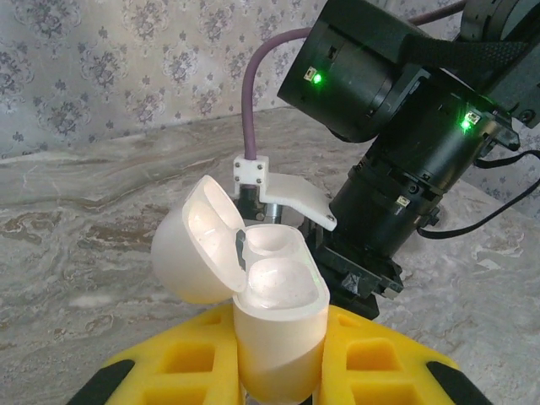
Depth order question: does the charging case located at [273, 316] come after the surface at [455, 324] going away from the camera?
1. No
2. Yes
1
Depth order question: does the surface at [260, 211] come after the surface at [167, 175] going away from the camera?
1. No
2. Yes
1
Depth order question: does the surface at [81, 261] come after the surface at [68, 341] going away from the camera?
1. Yes
2. No
1
Depth order question: does the surface at [304, 92] come after the surface at [456, 210] going away from the camera?
1. No
2. Yes
1
Estimate the true distance between the charging case located at [273, 316] and the surface at [456, 210].
1. 69.7 inches
2. 119.8 inches
3. 40.5 inches
4. 23.6 inches
4
Estimate the distance that separates the surface at [167, 175] and the surface at [81, 261].
1. 13.6 inches
2. 27.2 inches
3. 6.8 inches
3
Could you work out the distance between the surface at [68, 341] and the surface at [304, 92]?
1. 10.3 inches
2. 5.0 inches
1
